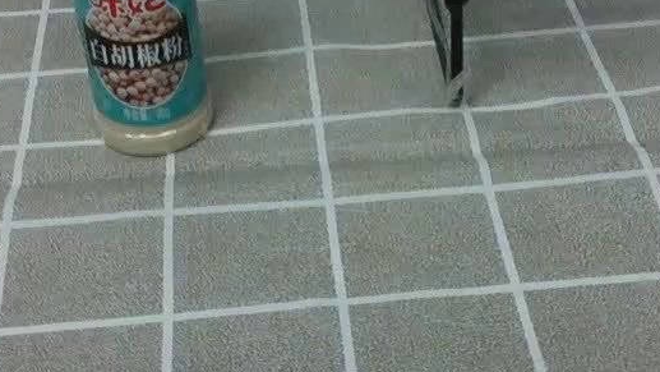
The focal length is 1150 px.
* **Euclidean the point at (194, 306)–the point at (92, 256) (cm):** 4
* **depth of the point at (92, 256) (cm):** 34
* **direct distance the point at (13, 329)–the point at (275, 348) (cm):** 7
